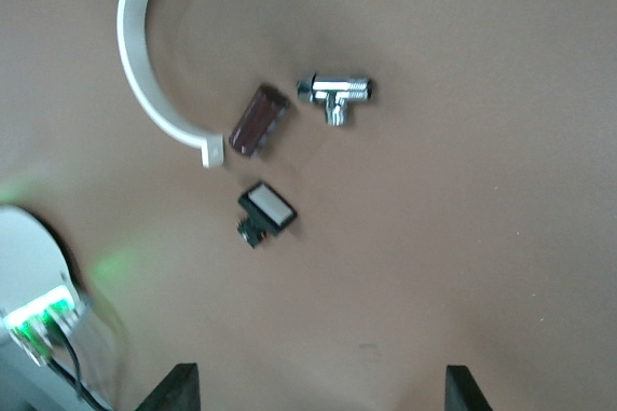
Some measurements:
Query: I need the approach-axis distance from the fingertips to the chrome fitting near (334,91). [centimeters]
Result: roughly 17.4 cm
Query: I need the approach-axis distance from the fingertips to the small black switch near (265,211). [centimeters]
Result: roughly 22.8 cm
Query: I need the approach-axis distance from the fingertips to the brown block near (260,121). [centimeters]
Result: roughly 20.0 cm
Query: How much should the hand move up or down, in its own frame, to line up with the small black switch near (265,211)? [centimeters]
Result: 5.9 cm up
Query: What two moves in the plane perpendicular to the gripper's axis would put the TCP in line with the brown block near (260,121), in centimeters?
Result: 6.4 cm to the left and 13.7 cm up
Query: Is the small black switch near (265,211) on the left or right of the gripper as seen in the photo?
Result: left
